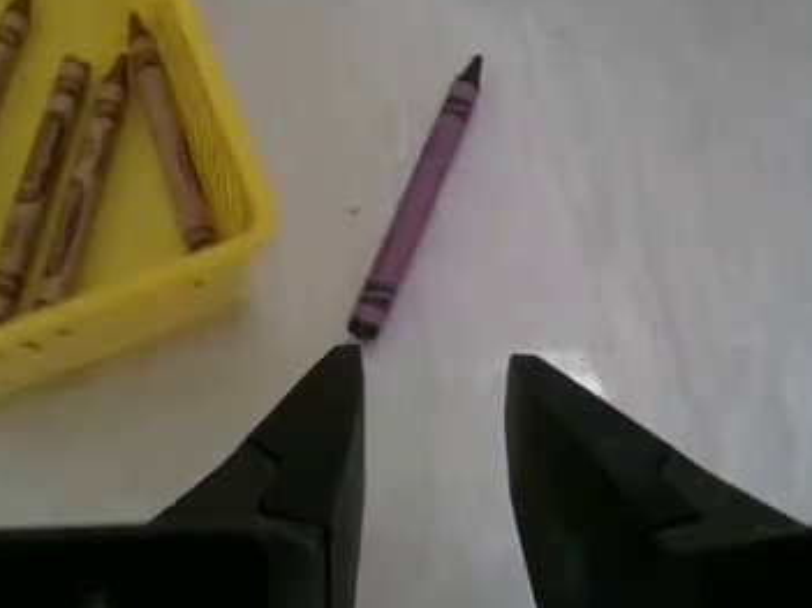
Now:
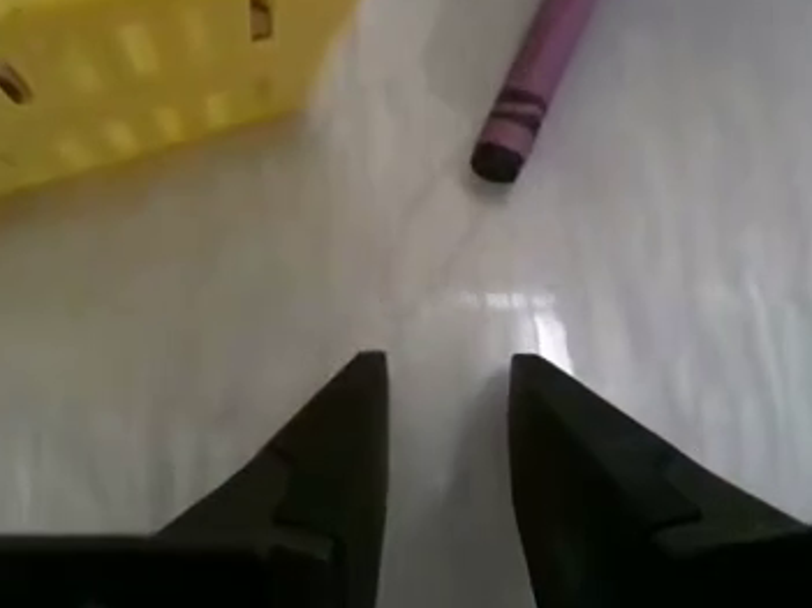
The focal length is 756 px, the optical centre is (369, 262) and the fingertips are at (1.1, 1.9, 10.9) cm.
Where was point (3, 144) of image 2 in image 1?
[64, 352]
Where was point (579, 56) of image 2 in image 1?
[419, 256]
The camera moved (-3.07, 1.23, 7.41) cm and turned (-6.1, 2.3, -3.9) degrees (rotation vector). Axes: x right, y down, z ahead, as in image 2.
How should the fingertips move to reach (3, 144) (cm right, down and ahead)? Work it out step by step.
Same point in image 1: (64, 352)
Lens distortion: small
Without the rotation = (64, 352) rotated by (6.1, -2.3, 3.9) degrees = (27, 250)
Shift in y = 250 - 144 = 106 px
Pixels from centre = 250 - 262 = -12 px
Depth = (focal length × move down - pixels from centre × move ahead) / shift = (756 × 1.23 - (-12) × 7.41) / 106 = (929.88 - (-88.92)) / 106 = 1018.8 / 106 = 9.6 cm
Right of the camera = (x - centre x) × depth / focal length = (3 - 369) × 9.6 / 756 = -4.6 cm
Down from the camera = (y - centre y) × depth / focal length = (144 - 262) × 9.6 / 756 = -1.5 cm
Offset = (right, down, depth) - fingertips = (-4.6, -1.5, 9.6) - (1.1, 1.9, 10.9) = (-5.7, -3.4, -1.3) cm
If I closed now, would that point be between the fingertips? no
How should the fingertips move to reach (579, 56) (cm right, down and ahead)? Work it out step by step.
Same point in image 1: (419, 256)
Lens distortion: small
Without the rotation = (419, 256) rotated by (6.1, -2.3, 3.9) degrees = (392, 178)
Shift in x = 392 - 579 = -187 px
Pixels from centre = 392 - 369 = 23 px
Depth = (focal length × move right - pixels from centre × move ahead) / shift = (756 × (-3.07) - 23 × 7.41) / (-187) = (-2320.92 - 170.43) / (-187) = -2491.35 / (-187) = 13.3 cm
Right of the camera = (x - centre x) × depth / focal length = (579 - 369) × 13.3 / 756 = 3.7 cm
Down from the camera = (y - centre y) × depth / focal length = (56 - 262) × 13.3 / 756 = -3.6 cm
Offset = (right, down, depth) - fingertips = (3.7, -3.6, 13.3) - (1.1, 1.9, 10.9) = (2.6, -5.5, 2.4) cm
If I closed now, would that point be between the fingertips? no
